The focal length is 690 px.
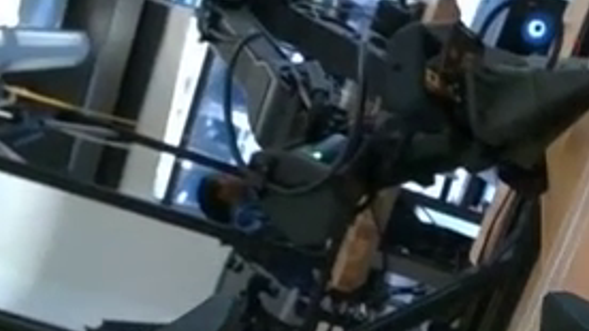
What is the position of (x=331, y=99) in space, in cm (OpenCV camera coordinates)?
(3.0, -5.0, 53.2)

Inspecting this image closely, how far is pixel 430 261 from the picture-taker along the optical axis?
1834 mm

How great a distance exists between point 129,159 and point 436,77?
3.941 meters

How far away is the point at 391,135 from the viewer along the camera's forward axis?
0.491 metres

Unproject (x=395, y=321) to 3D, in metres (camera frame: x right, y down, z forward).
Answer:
(0.105, 0.159, 0.696)

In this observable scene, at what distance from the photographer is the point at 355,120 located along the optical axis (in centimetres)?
50.0

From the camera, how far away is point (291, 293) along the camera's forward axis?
2.089 m

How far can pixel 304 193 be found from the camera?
1.535ft

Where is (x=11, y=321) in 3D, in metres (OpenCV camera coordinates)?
(-0.281, 0.156, 0.703)

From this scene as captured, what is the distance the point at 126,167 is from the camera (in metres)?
4.258

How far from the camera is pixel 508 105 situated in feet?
1.472

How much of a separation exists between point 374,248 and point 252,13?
114.0 centimetres

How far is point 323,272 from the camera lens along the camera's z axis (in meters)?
1.941

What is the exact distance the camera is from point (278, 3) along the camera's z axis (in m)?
0.707

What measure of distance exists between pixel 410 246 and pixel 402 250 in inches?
2.01

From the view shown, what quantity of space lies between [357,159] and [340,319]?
149.2 centimetres
